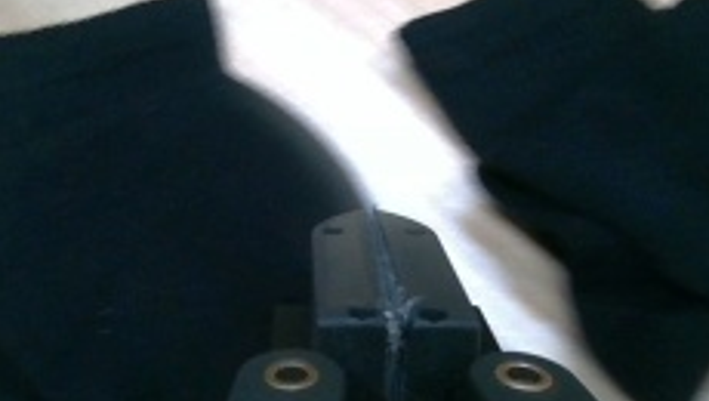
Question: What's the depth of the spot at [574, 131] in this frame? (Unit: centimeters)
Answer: Maybe 15.3 cm.

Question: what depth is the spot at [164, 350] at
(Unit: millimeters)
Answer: I'd say 138 mm.

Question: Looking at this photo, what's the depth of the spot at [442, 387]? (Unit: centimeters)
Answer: Looks like 7.7 cm.

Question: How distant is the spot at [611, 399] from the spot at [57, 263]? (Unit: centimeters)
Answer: Best guess: 12.5 cm.

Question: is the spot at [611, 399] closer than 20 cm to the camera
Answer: yep

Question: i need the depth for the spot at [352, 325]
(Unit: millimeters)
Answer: Approximately 76 mm.

